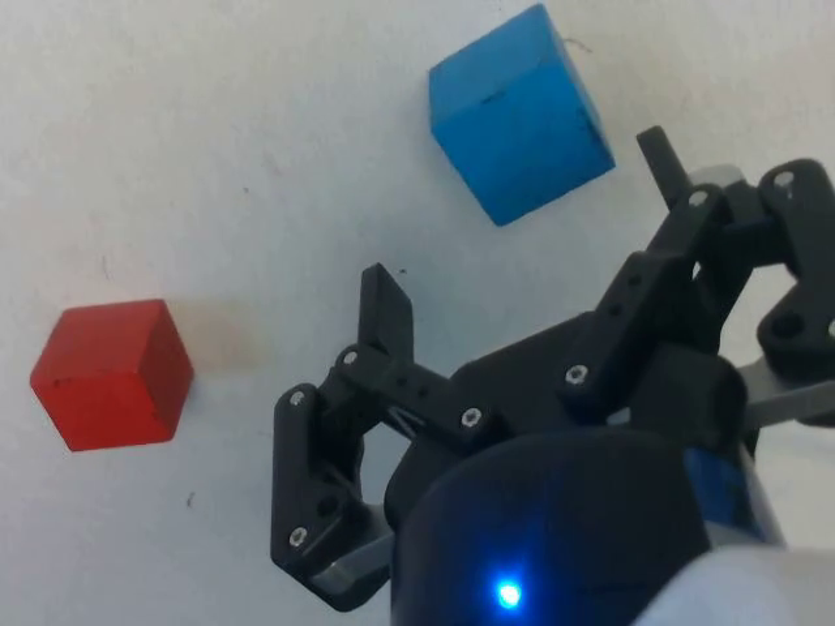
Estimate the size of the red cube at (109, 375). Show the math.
Actual span ≈ 7.5 cm
Endpoints: (32, 384), (190, 366)
Apparent span = sqrt((190 - 32)^2 + (384 - 366)^2) = 159 px
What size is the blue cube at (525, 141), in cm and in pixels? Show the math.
Actual span ≈ 6.7 cm
Endpoints: (473, 42), (554, 197)
Apparent span = sqrt((554 - 473)^2 + (197 - 42)^2) = 175 px
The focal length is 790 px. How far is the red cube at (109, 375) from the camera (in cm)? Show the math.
Distance = focal length * actual span / apparent span = 790 * 7.5 / 159 = 37.3 cm
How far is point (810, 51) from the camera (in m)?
0.311
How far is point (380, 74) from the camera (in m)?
0.314
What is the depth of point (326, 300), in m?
0.386
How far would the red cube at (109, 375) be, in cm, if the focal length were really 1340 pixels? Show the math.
Distance = focal length * actual span / apparent span = 1340 * 7.5 / 159 = 63.2 cm
